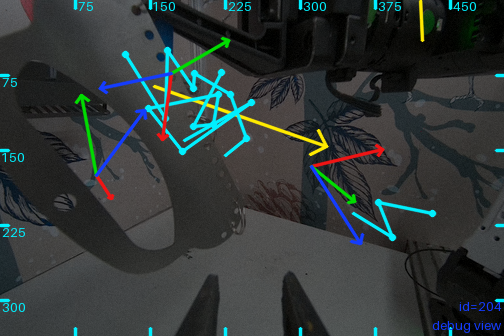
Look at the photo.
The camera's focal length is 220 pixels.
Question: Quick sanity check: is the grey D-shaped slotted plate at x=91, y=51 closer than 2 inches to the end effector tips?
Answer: no

